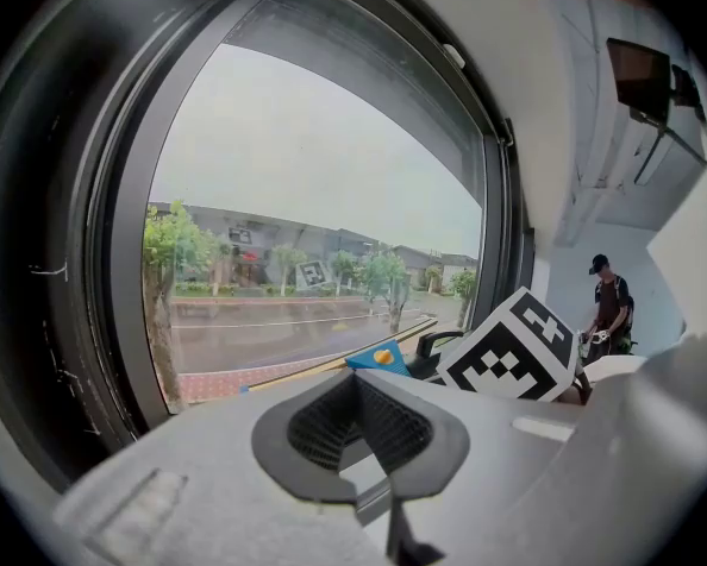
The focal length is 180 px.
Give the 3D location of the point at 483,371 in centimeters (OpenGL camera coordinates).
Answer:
(8.5, -5.8, -9.6)

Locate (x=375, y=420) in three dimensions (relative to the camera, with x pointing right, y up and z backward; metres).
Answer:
(0.012, -0.071, -0.080)

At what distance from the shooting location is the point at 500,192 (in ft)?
1.588

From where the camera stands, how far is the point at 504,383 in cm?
8.4

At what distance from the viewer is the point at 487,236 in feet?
1.743

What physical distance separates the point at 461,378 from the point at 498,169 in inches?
29.33

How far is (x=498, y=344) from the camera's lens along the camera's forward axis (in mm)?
95

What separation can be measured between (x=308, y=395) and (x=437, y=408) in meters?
0.056

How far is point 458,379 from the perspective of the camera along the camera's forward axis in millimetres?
105

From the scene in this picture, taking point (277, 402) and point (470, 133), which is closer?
point (277, 402)

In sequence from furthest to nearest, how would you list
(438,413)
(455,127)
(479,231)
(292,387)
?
(479,231), (455,127), (292,387), (438,413)

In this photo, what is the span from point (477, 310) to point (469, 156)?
0.518m

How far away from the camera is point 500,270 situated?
0.501 metres

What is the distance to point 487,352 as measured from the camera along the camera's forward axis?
0.321 ft

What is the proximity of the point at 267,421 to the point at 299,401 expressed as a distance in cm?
1.7

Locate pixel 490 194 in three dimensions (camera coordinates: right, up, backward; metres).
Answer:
(0.486, 0.312, -0.511)

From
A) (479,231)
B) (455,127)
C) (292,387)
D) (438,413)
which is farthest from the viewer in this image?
(479,231)

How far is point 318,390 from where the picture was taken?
7.8 cm

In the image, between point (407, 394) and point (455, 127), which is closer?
point (407, 394)

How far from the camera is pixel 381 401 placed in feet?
0.254

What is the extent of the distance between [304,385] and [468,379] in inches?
4.11

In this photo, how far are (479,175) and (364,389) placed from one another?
73.8 cm
